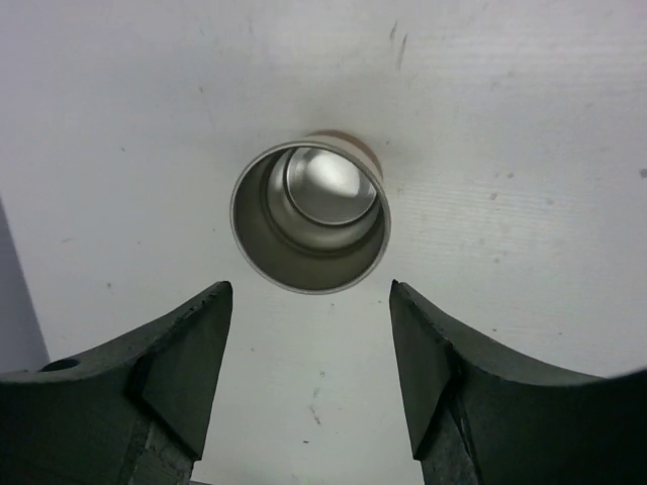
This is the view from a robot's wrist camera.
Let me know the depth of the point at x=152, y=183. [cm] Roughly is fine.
I'd say 28 centimeters.
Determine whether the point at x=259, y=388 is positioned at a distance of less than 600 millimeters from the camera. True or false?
true
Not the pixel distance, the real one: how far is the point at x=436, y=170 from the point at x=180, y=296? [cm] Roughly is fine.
~22 centimeters
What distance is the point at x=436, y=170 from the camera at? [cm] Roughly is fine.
Close to 25 centimeters.
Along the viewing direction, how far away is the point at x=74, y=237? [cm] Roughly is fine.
Approximately 31 centimeters.
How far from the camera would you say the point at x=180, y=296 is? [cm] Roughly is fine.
Looks like 32 centimeters.
